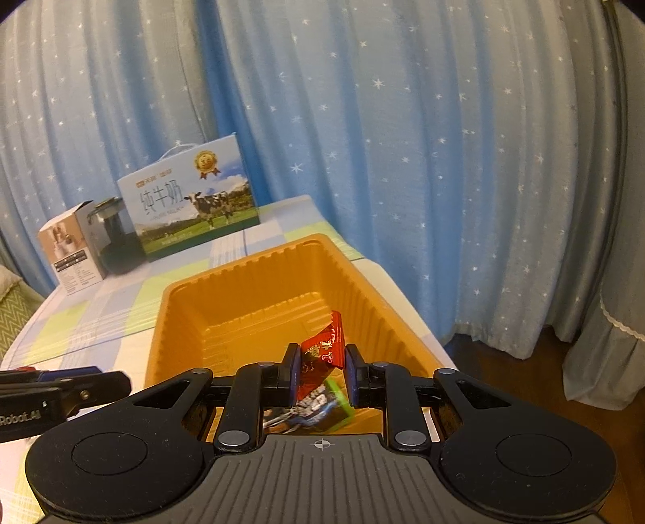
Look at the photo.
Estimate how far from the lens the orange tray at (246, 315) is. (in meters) 0.375
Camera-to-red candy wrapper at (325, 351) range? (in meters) 0.137
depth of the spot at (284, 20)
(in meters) 0.547
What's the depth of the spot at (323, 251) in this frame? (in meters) 0.356
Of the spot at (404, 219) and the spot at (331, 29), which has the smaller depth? spot at (331, 29)
